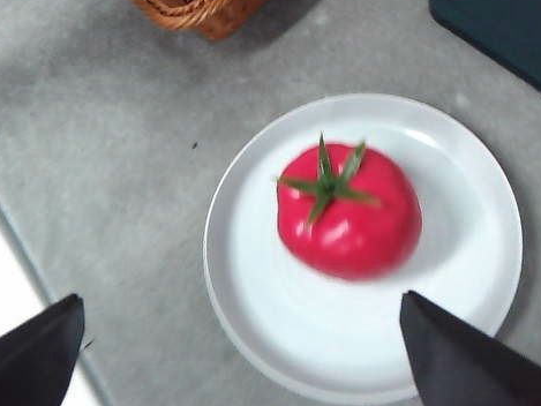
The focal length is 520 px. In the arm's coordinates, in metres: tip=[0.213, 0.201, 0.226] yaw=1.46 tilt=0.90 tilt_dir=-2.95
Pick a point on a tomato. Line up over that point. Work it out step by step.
Tomato: at (350, 219)
Spot straight below the gripper: (364, 391)
Error right in the image: about 0.009 m, ignoring height (the point only appears left of the landing spot because of the viewpoint)
Error up in the image: about 0.076 m
Image right, in the arm's axes = (cos(yaw), sin(yaw)) = (cos(1.46), sin(1.46)) = (0.111, 0.994)
Image up, in the arm's axes = (-sin(yaw), cos(yaw)) = (-0.994, 0.111)
Move = error right * image right + error up * image up = 0.009 * (0.111, 0.994) + 0.076 * (-0.994, 0.111) = (-0.075, 0.017) m
Goal = tip + move = (0.213, 0.201) + (-0.075, 0.017) = (0.138, 0.218) m
Length of the move = sqrt((-0.075)^2 + 0.017^2) = 0.077 m
Lined up already (within 0.02 m)? 0.077 >= 0.02, so no
